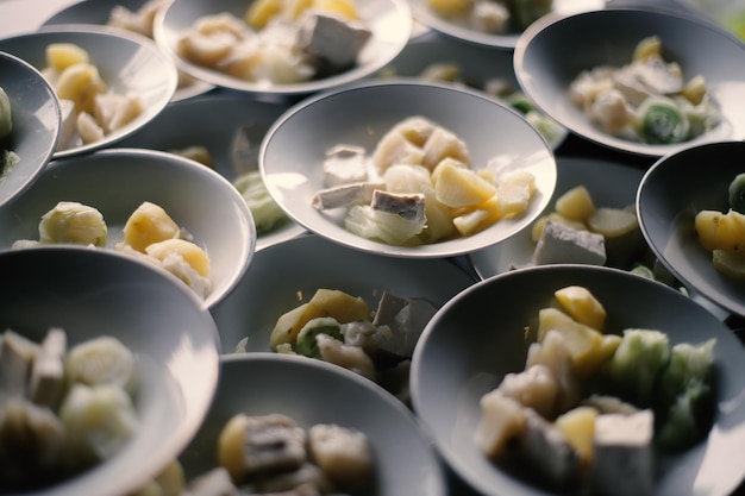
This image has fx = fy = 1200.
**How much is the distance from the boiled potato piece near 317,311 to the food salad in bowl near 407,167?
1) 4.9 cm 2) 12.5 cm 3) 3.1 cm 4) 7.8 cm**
2

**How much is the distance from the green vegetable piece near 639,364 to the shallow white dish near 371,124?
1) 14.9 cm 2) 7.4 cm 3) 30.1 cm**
3

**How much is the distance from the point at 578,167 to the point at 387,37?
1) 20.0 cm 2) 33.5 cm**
1

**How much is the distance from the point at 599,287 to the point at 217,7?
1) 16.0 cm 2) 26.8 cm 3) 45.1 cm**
3

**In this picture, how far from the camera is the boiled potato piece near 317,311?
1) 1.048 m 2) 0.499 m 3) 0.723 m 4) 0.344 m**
3

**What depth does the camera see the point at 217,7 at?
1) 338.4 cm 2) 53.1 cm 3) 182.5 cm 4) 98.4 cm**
4

